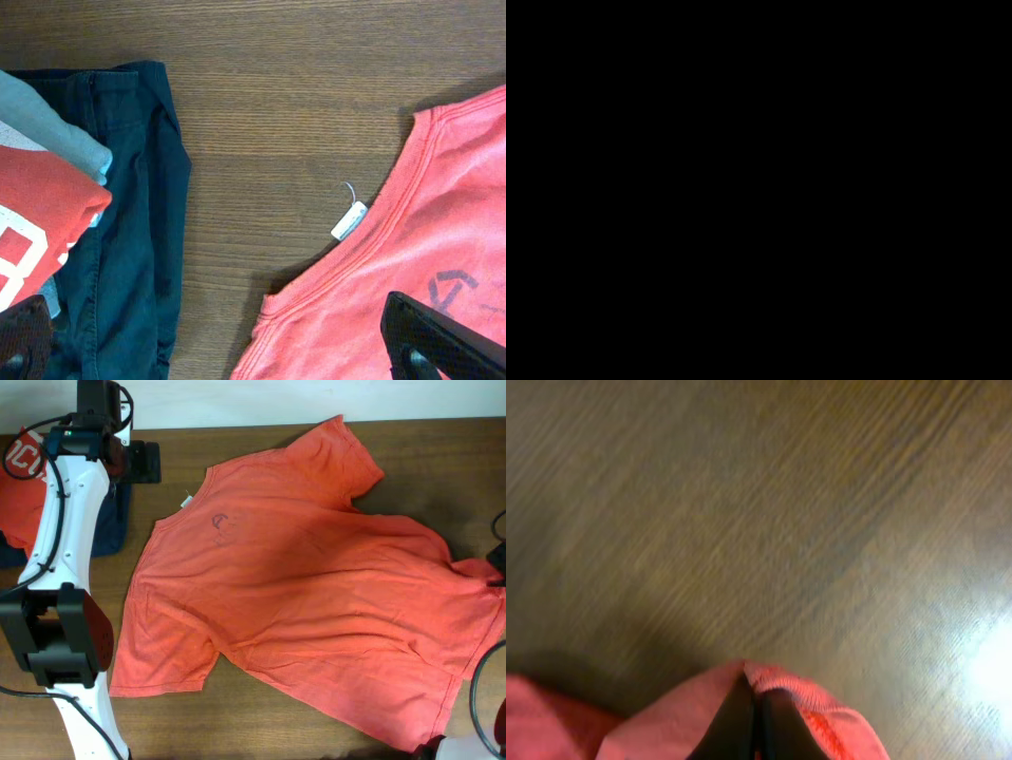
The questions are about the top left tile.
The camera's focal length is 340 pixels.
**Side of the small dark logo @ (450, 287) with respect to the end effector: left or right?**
right

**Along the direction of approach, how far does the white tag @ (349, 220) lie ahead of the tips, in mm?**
148 mm

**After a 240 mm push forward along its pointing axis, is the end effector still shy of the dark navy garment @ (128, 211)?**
no

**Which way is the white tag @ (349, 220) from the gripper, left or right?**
right

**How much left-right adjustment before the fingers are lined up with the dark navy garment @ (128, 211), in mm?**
62 mm to the left

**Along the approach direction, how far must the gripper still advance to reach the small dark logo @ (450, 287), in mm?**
117 mm

